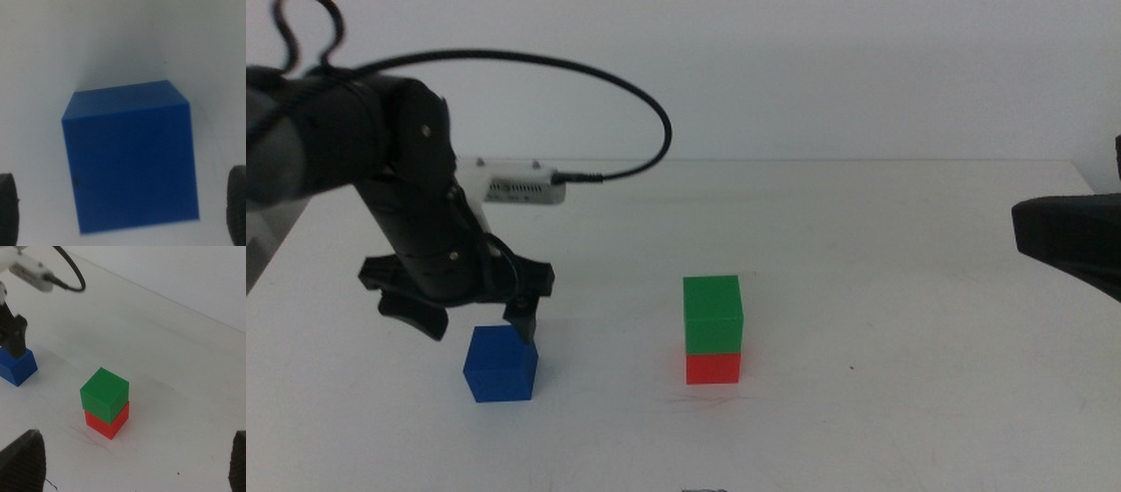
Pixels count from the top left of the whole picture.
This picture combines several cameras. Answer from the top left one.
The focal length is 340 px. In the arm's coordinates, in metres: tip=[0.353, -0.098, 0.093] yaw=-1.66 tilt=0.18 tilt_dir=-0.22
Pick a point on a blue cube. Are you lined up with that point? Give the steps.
Blue cube: pixel (131, 155)
Spot straight below the gripper: (125, 173)
Error right in the image ≈ 0.002 m
Error up in the image ≈ 0.008 m
Image right, in the arm's axes = (cos(yaw), sin(yaw)) = (cos(-1.66), sin(-1.66)) = (-0.089, -0.996)
Image up, in the arm's axes = (-sin(yaw), cos(yaw)) = (0.996, -0.089)
Move = error right · image right + error up · image up = 0.002 · (-0.089, -0.996) + 0.008 · (0.996, -0.089) = (0.008, -0.003) m
New position = tip + move = (0.353, -0.098) + (0.008, -0.003) = (0.361, -0.101) m
Distance to move = √(0.008² + (-0.003)²) = 0.009 m
Lined up (within 0.02 m)? 0.009 < 0.02, so yes
